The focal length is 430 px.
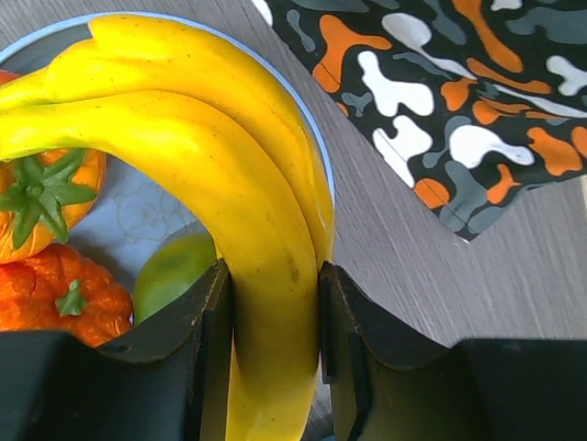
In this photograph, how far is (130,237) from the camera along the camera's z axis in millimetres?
243

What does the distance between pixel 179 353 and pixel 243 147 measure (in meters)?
0.062

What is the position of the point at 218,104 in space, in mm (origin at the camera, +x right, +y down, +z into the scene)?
(-21, -33, 121)

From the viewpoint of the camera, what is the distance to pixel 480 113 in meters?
0.291

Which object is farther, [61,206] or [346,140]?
[346,140]

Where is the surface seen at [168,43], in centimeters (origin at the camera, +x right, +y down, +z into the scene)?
(-3.4, -4.9, 11.7)

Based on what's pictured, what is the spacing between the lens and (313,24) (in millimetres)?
244

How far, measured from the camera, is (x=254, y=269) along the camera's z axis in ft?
0.396

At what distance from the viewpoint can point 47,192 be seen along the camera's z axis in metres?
0.166

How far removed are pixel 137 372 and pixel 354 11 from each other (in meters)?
0.224

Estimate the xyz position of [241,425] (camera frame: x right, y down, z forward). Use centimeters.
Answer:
(-1.7, 6.6, 13.7)

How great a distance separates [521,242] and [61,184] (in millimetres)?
321

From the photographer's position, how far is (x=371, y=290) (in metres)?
0.305

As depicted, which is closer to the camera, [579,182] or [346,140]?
[346,140]

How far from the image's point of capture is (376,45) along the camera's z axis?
0.837 ft

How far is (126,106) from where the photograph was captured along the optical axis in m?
0.110

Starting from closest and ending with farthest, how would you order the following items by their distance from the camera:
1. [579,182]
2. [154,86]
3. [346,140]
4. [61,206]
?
[154,86] → [61,206] → [346,140] → [579,182]

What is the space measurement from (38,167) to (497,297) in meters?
0.327

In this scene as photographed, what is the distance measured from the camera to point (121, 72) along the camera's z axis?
0.380ft

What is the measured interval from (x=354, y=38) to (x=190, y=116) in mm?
175

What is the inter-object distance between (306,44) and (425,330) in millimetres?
223

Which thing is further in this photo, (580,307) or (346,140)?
(580,307)

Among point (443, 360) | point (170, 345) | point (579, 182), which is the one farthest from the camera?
point (579, 182)
